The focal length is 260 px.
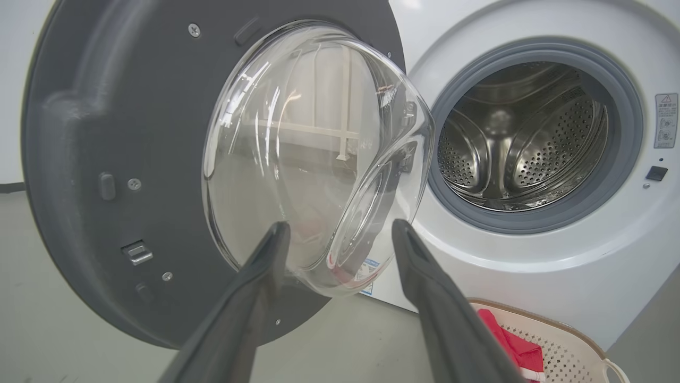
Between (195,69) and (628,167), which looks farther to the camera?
(628,167)

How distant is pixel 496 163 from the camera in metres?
0.732

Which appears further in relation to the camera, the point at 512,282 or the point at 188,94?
the point at 512,282

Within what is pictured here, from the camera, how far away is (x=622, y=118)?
1.213ft

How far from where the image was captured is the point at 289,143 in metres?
0.202

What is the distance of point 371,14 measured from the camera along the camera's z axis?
0.301 meters

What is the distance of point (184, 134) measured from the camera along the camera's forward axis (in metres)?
0.164

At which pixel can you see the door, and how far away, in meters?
(106, 132), 0.132 meters

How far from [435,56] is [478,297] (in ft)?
1.659

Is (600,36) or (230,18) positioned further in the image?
(600,36)

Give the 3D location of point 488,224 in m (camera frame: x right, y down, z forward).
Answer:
(0.301, 0.078, 0.522)

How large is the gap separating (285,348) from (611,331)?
2.177ft

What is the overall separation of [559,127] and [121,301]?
856mm

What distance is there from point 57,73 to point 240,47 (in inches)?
4.02

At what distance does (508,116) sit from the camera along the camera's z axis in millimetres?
667

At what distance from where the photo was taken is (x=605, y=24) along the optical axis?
338 mm

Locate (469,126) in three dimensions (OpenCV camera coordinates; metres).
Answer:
(0.368, -0.167, 0.729)

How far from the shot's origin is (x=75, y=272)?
0.137 meters
